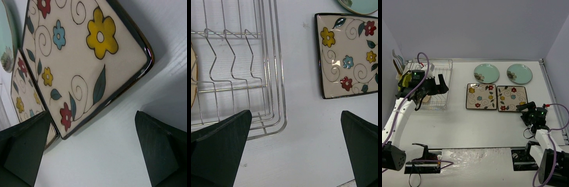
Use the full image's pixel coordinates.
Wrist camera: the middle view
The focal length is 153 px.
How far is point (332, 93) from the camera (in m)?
0.380
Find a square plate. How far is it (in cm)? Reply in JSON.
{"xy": [350, 54], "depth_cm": 39.9}
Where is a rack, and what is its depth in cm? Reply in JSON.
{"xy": [237, 58], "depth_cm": 32.1}
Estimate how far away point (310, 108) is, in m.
0.383
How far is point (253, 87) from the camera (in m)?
0.334
